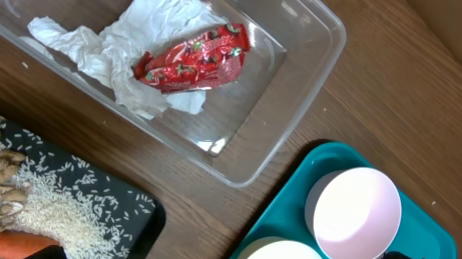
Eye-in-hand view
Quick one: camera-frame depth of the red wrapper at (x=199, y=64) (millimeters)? Looks like 310 millimeters.
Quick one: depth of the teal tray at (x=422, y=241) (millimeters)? Looks like 473 millimeters.
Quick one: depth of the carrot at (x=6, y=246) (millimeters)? Looks like 321 millimeters.
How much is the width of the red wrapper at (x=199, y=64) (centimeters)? My estimate is 4.7 centimeters.
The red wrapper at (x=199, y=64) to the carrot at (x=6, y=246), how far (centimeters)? 26.3 centimeters or so.
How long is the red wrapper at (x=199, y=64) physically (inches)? 4.4 inches.
